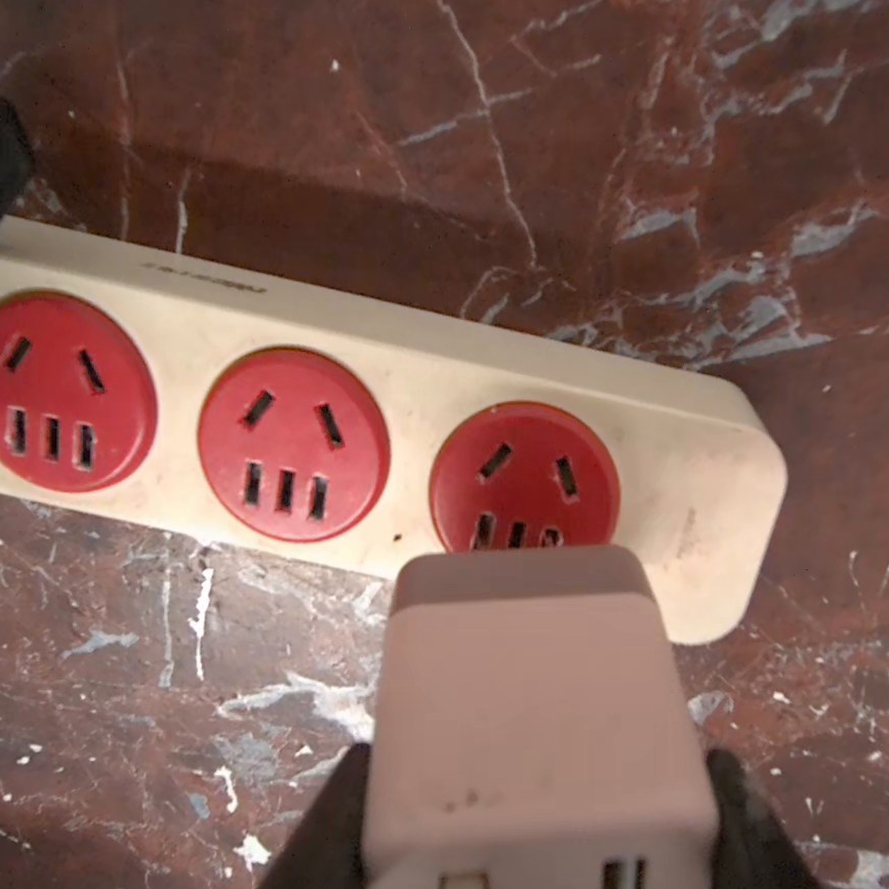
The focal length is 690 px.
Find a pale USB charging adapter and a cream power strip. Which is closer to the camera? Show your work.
Pale USB charging adapter: pixel (538, 793), depth ≈ 7.8 cm
Cream power strip: pixel (203, 399), depth ≈ 13.1 cm
Compare the depths: 7.8 < 13.1
Answer: pale USB charging adapter
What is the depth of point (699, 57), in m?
0.138
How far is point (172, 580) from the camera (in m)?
0.175
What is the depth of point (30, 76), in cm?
14.3
